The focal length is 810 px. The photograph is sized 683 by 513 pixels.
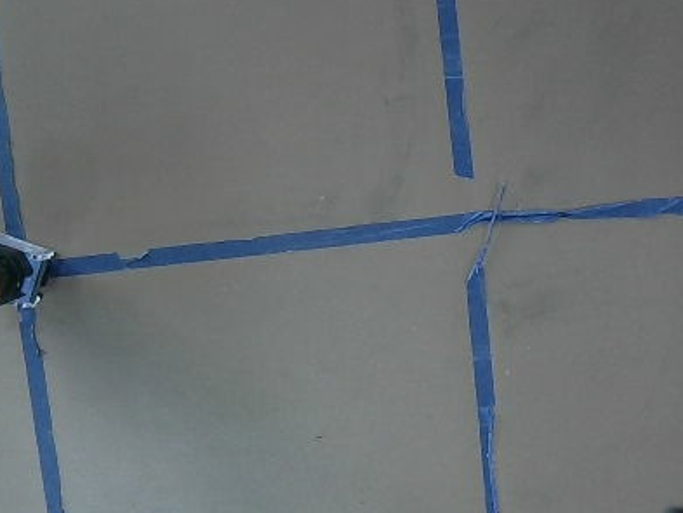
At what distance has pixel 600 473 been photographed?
440 mm

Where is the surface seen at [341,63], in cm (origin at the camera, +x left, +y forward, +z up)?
(0.0, 42.0, 10.1)

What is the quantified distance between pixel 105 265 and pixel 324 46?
0.165m

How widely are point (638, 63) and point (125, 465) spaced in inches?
13.74

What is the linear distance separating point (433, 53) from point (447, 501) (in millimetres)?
242

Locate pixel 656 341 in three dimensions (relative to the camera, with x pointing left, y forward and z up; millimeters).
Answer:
(-168, 431, -46)

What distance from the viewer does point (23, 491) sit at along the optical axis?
0.453 meters

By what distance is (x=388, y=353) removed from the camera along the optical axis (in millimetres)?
437

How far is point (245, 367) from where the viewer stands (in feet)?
1.446

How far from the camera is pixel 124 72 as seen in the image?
425mm

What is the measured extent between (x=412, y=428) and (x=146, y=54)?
0.803 feet

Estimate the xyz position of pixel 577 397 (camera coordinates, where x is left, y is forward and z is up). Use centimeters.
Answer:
(-12.8, 43.6, -7.6)

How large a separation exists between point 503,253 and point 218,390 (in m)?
0.171

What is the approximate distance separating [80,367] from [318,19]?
0.744ft

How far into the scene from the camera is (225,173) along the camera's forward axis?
1.407 ft

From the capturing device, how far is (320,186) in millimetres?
428

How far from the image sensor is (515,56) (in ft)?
1.366

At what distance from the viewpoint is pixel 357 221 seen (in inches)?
16.90
